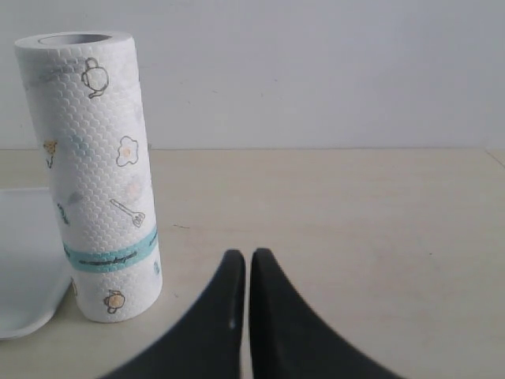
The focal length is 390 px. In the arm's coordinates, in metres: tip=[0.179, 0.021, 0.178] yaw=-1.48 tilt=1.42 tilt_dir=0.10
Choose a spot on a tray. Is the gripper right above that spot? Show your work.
Tray: pixel (34, 264)
Spot straight below the gripper: below the picture
Offset right in the picture ≈ -0.249 m
Offset up in the picture ≈ 0.244 m
Picture right, in the arm's axes = (cos(yaw), sin(yaw)) = (cos(-1.48), sin(-1.48)) = (0.091, -0.996)
Picture up, in the arm's axes = (-sin(yaw), cos(yaw)) = (0.996, 0.091)
Move = offset right × picture right + offset up × picture up = -0.249 × (0.091, -0.996) + 0.244 × (0.996, 0.091) = (0.220, 0.270) m
Goal = tip + move = (0.179, 0.021) + (0.220, 0.270) = (0.399, 0.291) m
Distance to move = √(0.220² + 0.270²) = 0.348 m
Lined up (within 0.02 m)? 0.348 ≥ 0.02, so no
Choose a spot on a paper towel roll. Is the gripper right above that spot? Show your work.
Paper towel roll: pixel (80, 76)
Spot straight below the gripper: below the picture
Offset right in the picture ≈ -0.115 m
Offset up in the picture ≈ 0.176 m
Picture right, in the arm's axes = (cos(yaw), sin(yaw)) = (cos(-1.48), sin(-1.48)) = (0.091, -0.996)
Picture up, in the arm's axes = (-sin(yaw), cos(yaw)) = (0.996, 0.091)
Move = offset right × picture right + offset up × picture up = -0.115 × (0.091, -0.996) + 0.176 × (0.996, 0.091) = (0.165, 0.131) m
Goal = tip + move = (0.179, 0.021) + (0.165, 0.131) = (0.344, 0.152) m
Distance to move = √(0.165² + 0.131²) = 0.211 m
Lined up (within 0.02 m)? 0.211 ≥ 0.02, so no
